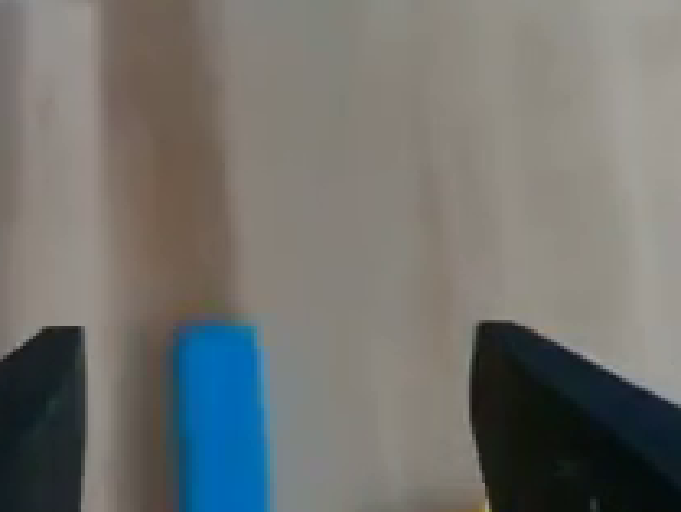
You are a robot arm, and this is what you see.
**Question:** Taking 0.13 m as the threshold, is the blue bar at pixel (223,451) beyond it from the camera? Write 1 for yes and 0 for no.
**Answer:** 1

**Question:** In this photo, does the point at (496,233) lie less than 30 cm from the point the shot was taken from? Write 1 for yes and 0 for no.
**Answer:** 0

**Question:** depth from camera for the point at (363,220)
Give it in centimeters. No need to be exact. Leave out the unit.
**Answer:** 36

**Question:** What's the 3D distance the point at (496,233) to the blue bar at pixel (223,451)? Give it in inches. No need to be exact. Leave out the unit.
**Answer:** 5

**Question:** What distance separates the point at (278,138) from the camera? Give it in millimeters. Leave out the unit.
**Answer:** 356

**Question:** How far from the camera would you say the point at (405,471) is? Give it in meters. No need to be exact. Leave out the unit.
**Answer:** 0.35

